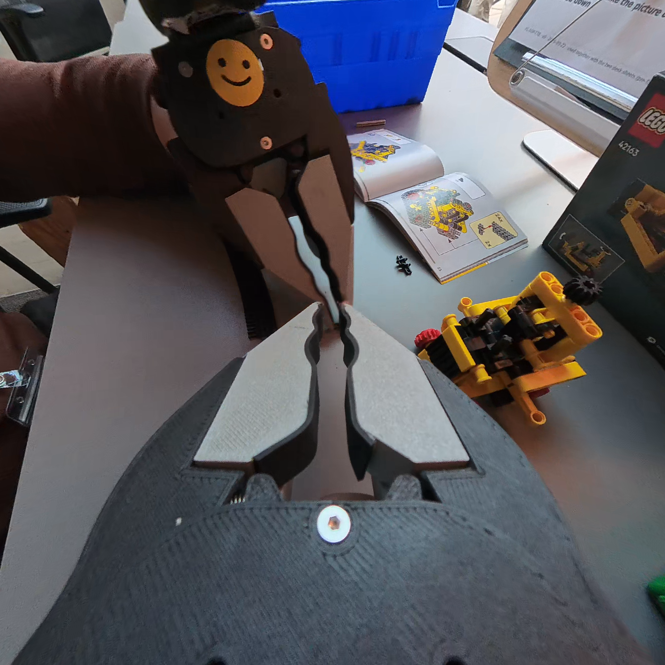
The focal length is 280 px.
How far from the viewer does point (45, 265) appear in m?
1.18

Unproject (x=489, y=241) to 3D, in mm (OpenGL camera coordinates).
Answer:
(138, 80, -245)

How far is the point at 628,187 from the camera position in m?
0.17

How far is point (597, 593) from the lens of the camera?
0.13m

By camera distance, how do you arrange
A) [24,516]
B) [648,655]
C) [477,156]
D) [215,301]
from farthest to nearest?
1. [477,156]
2. [215,301]
3. [24,516]
4. [648,655]

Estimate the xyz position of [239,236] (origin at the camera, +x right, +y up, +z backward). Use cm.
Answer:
(-5.1, 5.3, -15.4)

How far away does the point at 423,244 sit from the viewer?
9.31 inches

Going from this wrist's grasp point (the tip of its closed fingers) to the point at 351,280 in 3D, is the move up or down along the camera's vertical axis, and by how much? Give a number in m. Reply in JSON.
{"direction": "up", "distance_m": 0.021}

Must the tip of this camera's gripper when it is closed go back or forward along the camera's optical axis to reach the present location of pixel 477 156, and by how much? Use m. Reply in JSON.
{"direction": "forward", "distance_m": 0.175}

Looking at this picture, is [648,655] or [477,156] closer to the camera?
[648,655]

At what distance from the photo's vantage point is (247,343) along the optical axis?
0.639ft

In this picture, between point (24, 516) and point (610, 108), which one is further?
point (610, 108)

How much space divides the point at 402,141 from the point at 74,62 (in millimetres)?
292

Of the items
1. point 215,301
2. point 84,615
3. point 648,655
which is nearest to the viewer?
point 84,615

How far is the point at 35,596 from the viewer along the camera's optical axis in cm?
12.6

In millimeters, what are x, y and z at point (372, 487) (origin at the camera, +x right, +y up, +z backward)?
(22, -83, -150)

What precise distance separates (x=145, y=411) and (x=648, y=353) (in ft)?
1.10

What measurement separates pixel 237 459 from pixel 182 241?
239mm

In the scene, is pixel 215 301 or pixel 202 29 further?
pixel 215 301

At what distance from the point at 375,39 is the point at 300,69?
0.906ft

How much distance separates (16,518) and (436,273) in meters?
0.30

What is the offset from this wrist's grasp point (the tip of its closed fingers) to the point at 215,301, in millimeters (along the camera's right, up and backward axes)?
(-89, 9, -60)

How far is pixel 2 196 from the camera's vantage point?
0.26 metres

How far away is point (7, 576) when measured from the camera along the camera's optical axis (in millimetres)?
129

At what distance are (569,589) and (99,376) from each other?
0.23 metres

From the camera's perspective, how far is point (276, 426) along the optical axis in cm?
7.2

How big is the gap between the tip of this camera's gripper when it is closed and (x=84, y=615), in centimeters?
13.0
